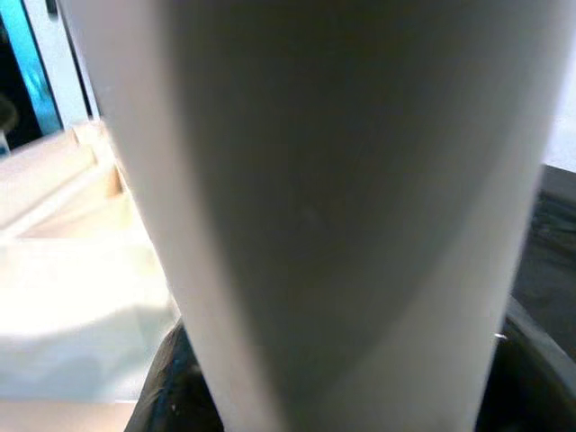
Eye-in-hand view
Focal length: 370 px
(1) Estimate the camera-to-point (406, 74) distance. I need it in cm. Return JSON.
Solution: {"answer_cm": 4.2}
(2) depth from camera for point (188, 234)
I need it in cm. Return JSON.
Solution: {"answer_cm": 5.4}
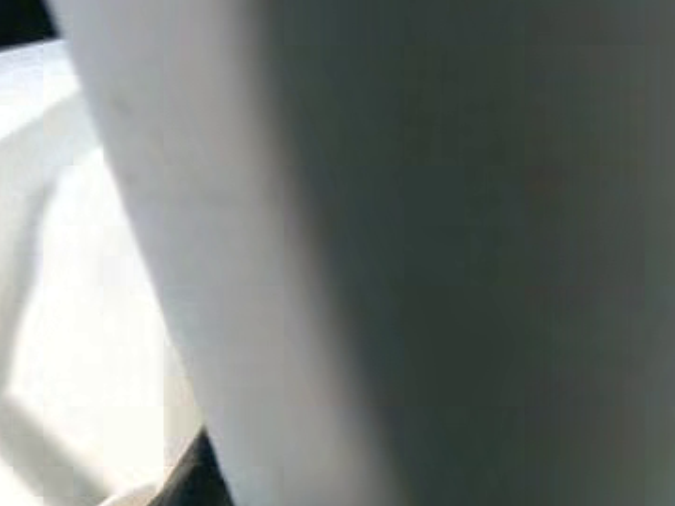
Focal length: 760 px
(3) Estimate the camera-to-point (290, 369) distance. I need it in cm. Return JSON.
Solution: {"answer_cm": 5.6}
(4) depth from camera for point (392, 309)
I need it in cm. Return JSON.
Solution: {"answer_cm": 5.1}
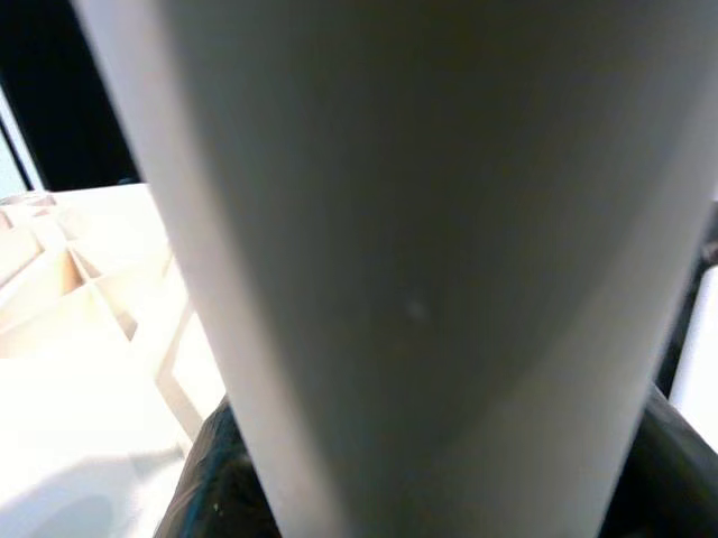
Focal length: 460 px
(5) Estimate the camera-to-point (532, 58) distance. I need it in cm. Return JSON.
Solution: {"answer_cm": 3.9}
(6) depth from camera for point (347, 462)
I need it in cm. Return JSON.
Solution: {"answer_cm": 5.8}
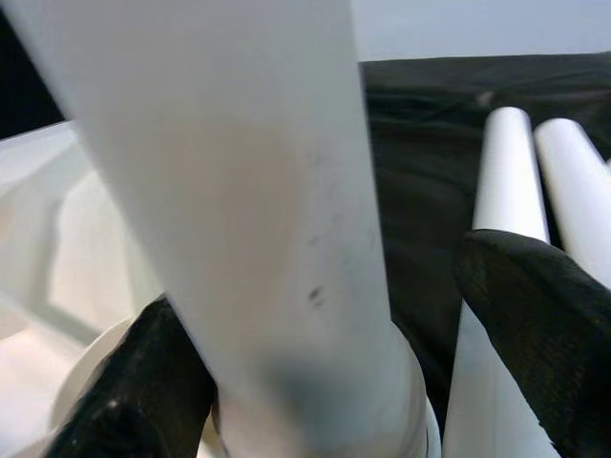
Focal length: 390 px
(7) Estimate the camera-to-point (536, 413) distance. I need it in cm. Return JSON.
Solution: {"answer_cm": 6.7}
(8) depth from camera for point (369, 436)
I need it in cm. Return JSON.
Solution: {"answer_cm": 7.1}
